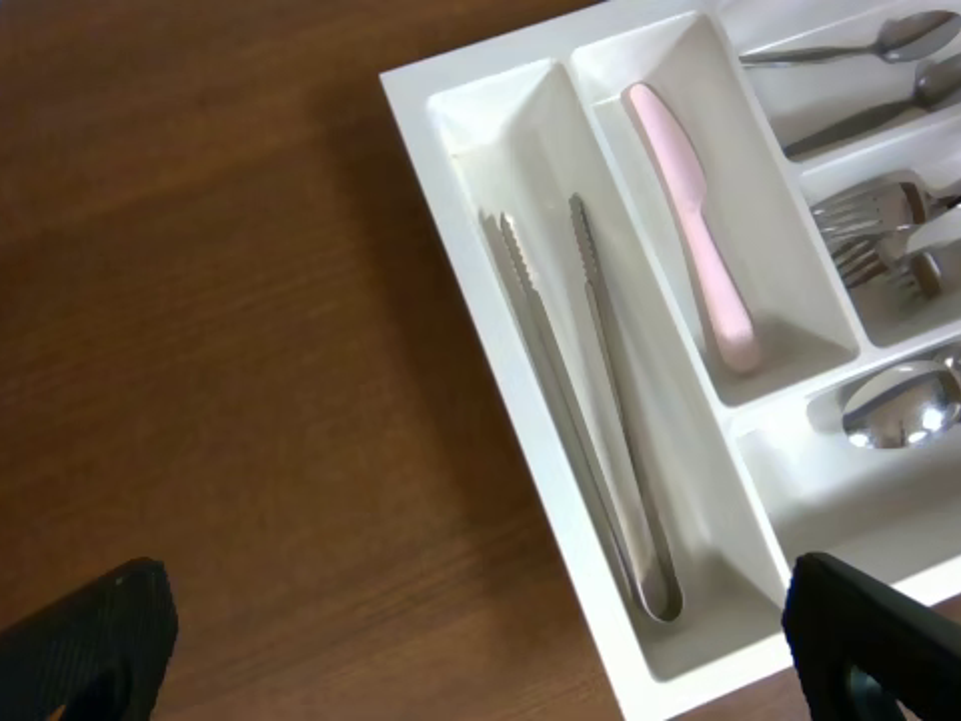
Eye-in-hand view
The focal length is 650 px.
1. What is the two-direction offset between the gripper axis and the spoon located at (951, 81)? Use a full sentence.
Move the gripper 276 mm to the right and 54 mm up.
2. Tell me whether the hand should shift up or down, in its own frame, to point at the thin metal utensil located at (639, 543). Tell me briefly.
Go down.
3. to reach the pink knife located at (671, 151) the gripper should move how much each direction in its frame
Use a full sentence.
It's 107 mm to the right, 17 mm up and 316 mm forward.
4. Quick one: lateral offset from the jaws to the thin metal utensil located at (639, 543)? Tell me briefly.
From here, 82 mm to the right.
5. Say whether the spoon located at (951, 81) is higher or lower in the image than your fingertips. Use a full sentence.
The spoon located at (951, 81) is higher in the image.
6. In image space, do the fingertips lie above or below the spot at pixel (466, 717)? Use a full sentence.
In the photo, the fingertips are above the spot at pixel (466, 717).
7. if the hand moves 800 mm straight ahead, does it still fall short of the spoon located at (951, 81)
No.
